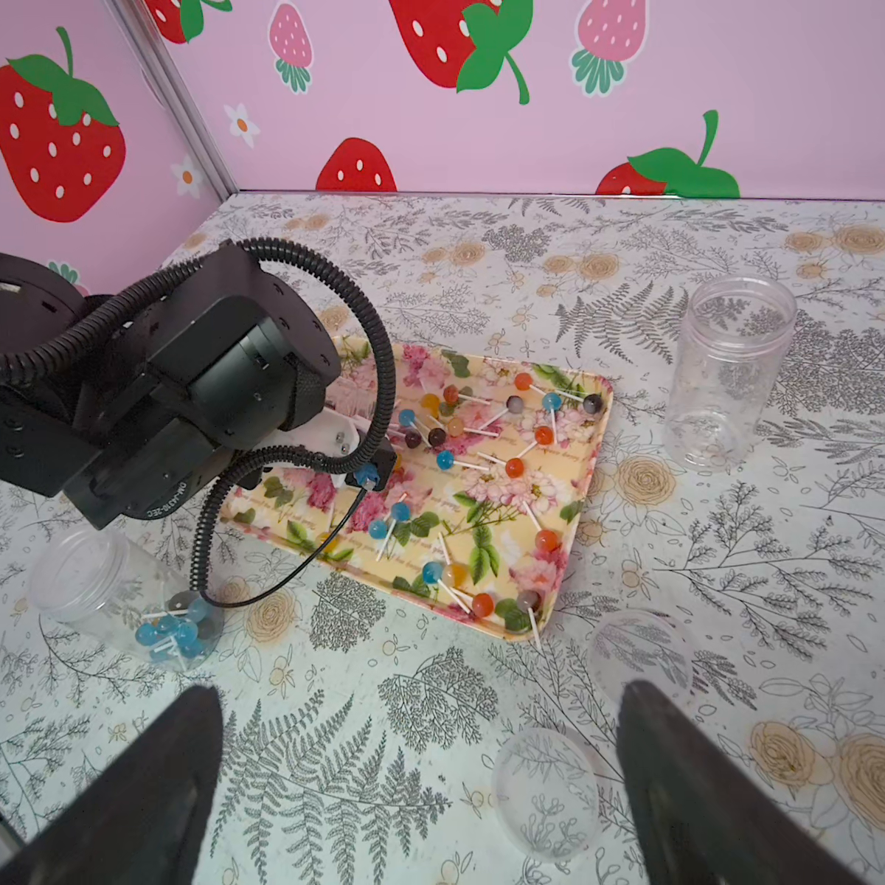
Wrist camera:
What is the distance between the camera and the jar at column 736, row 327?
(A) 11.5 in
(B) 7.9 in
(A) 11.5 in
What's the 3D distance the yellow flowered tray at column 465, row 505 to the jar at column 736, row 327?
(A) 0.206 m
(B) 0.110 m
(A) 0.206 m
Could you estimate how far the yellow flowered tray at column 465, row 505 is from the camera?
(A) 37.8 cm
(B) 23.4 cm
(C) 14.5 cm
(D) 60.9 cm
(A) 37.8 cm
